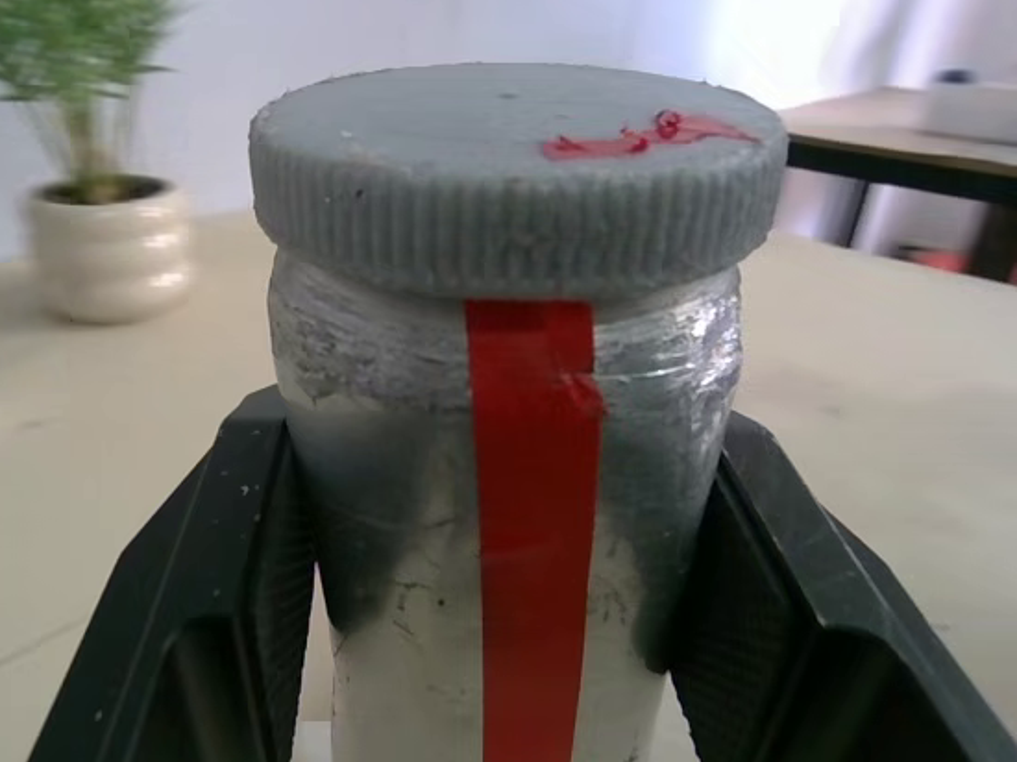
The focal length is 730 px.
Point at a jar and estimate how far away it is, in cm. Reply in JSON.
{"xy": [490, 520], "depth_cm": 6.3}
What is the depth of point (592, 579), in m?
0.07
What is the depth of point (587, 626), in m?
0.07
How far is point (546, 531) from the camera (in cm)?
6.3
